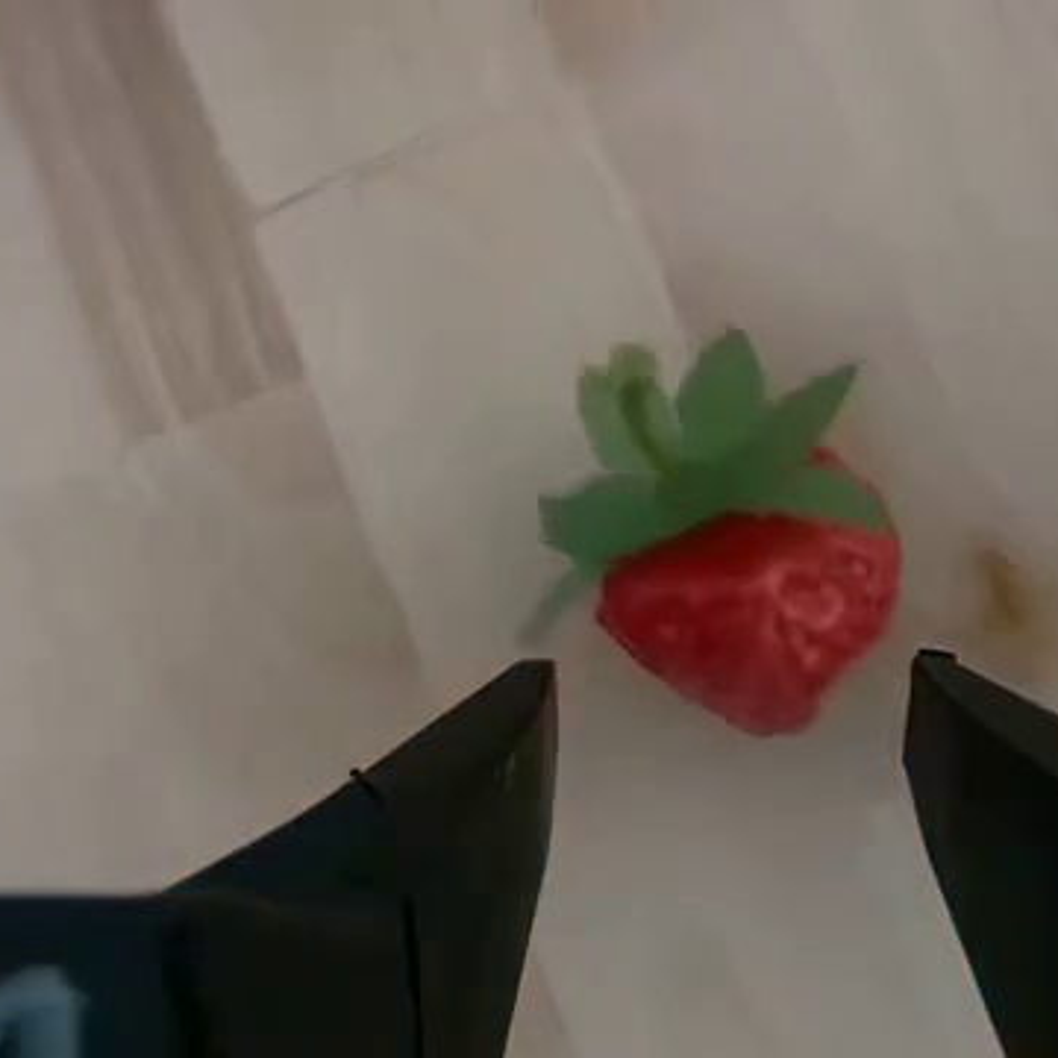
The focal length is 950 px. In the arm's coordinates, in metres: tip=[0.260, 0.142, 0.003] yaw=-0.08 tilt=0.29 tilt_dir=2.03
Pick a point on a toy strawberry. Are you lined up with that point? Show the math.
Toy strawberry: at (727, 533)
Going straight down, the gripper lands at: (726, 694)
Error right in the picture ≈ 0.000 m
Error up in the picture ≈ 0.018 m
Picture right, in the arm's axes = (cos(yaw), sin(yaw)) = (cos(-0.08), sin(-0.08)) = (0.997, -0.080)
Picture up, in the arm's axes = (-sin(yaw), cos(yaw)) = (0.080, 0.997)
Move = error right × picture right + error up × picture up = 0.000 × (0.997, -0.080) + 0.018 × (0.080, 0.997) = (0.001, 0.018) m
Goal = tip + move = (0.260, 0.142) + (0.001, 0.018) = (0.261, 0.160) m
Distance to move = √(0.001² + 0.018²) = 0.018 m
Lined up (within 0.02 m)? 0.018 < 0.02, so yes
